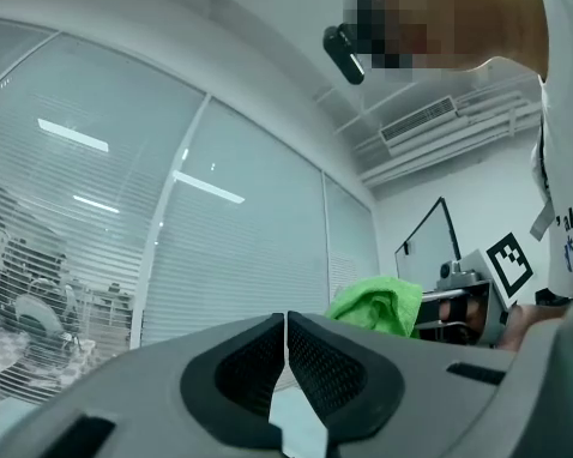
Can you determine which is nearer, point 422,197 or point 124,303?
point 124,303

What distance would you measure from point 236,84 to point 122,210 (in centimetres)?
115.7

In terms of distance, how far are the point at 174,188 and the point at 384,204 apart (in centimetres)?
242.6

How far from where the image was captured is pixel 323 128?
183.0cm

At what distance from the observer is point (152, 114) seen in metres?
0.639

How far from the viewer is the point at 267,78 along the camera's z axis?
137.5 centimetres

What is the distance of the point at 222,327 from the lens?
9.4 cm

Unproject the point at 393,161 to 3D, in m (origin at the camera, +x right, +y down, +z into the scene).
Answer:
(1.278, -0.797, 1.906)

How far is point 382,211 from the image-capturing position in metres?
2.268

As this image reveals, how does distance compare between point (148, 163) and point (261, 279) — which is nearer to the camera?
point (148, 163)

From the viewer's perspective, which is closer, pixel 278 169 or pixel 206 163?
pixel 206 163

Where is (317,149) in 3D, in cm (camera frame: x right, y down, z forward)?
(28.7, -73.9, 158.5)

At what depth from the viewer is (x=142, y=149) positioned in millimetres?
590

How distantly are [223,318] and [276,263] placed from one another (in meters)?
0.385

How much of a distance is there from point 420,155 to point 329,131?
1075 millimetres

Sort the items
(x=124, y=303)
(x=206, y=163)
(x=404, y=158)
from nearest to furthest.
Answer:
(x=124, y=303), (x=206, y=163), (x=404, y=158)

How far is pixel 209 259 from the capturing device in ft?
2.333

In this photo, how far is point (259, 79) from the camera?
1279mm

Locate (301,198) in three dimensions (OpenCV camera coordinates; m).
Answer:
(0.105, -0.212, 1.242)

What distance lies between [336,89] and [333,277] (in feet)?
6.327

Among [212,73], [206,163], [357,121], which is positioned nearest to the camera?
[206,163]

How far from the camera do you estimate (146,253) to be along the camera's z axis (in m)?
0.534

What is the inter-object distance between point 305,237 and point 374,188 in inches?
73.15
